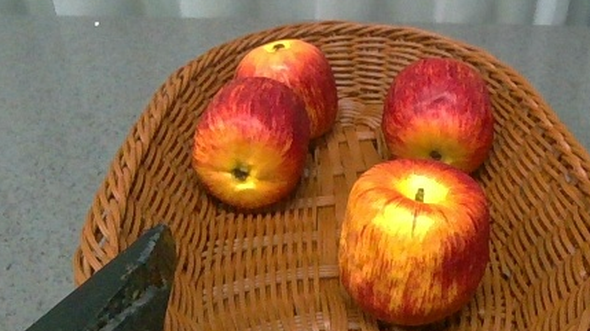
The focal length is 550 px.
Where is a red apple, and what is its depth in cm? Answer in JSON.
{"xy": [436, 103], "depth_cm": 31.8}
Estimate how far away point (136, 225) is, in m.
0.251
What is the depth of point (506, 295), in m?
0.269
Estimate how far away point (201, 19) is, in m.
0.648
